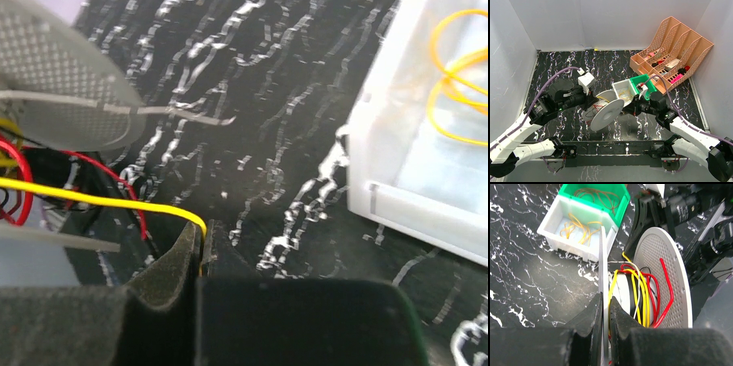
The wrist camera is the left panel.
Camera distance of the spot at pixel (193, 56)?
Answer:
0.394 m.
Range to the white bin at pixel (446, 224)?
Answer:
0.186 m.
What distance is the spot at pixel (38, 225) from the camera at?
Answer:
0.534 m.
